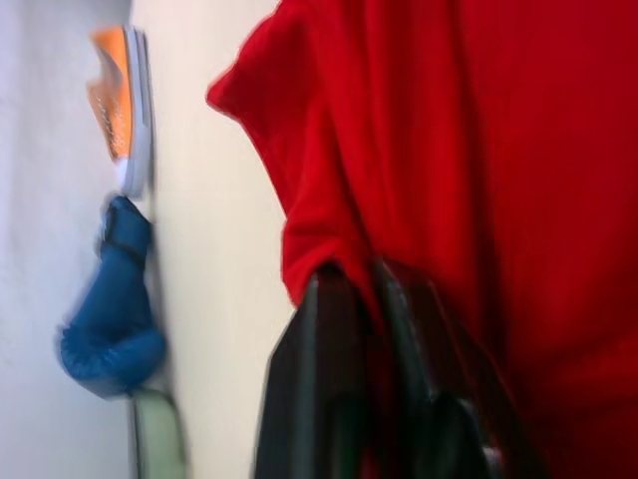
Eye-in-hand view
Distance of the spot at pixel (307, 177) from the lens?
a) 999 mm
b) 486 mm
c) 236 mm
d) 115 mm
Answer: d)
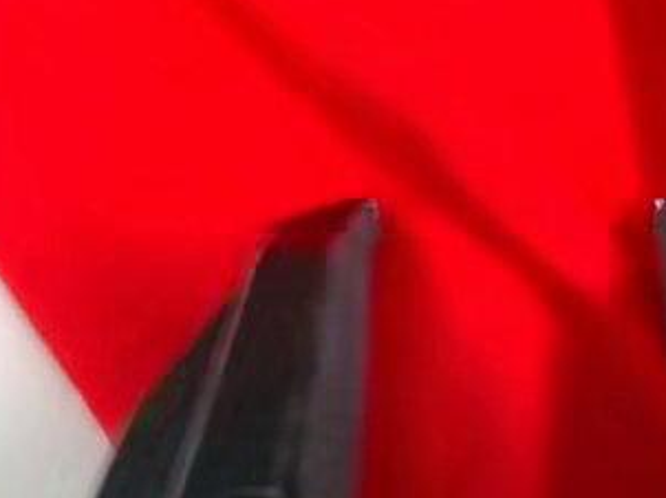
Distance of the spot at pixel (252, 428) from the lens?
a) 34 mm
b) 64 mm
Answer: b)
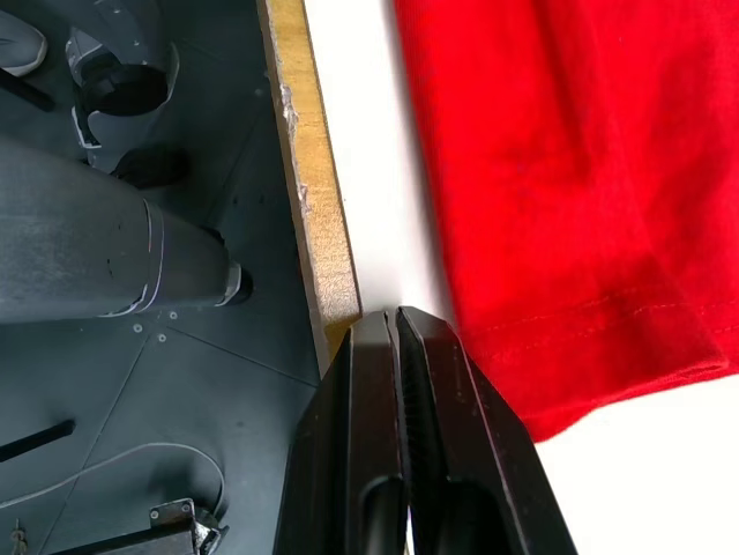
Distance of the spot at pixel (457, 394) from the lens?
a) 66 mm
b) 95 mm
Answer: a)
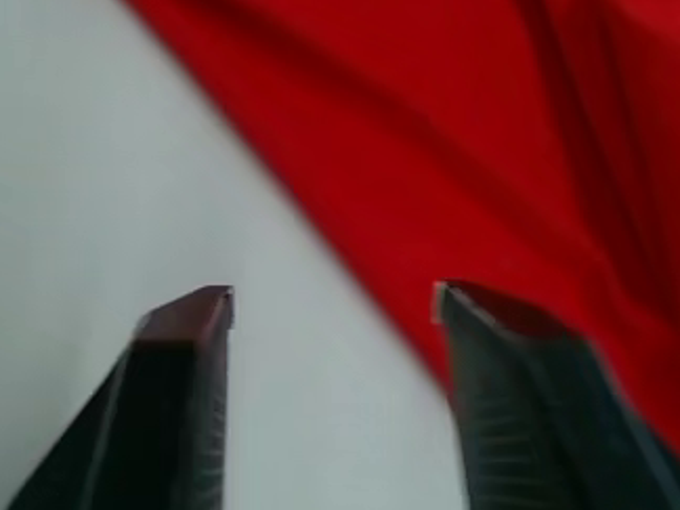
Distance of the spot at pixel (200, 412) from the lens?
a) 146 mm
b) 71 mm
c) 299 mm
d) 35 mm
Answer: b)
